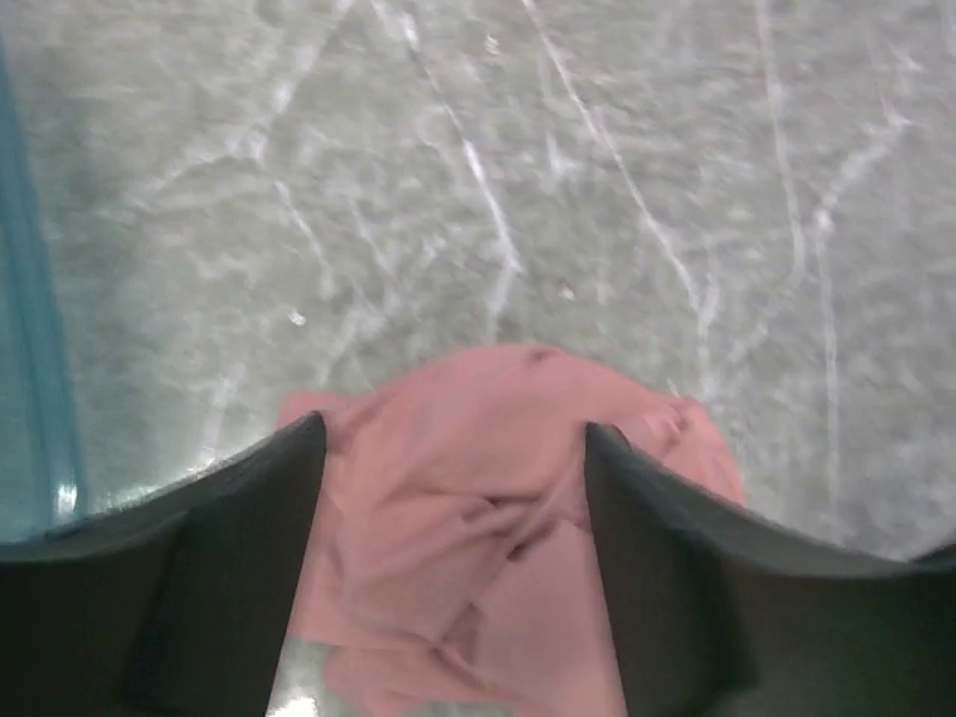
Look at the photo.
Along the line the hand is pointing, how far ahead of the fingertips does the teal plastic bin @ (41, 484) lie (meters)? Tell me briefly.
Answer:
About 0.062 m, forward only.
Please estimate how far the cloth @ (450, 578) lies ahead of the gripper tips along its pointing axis. Report lengths in meters. Tell me briefly.
Answer:
Close to 0.014 m.
How much do the fingers need to go left or right to get in line with the teal plastic bin (meters)? Tell me briefly.
Answer:
Should be 0.228 m to the left.
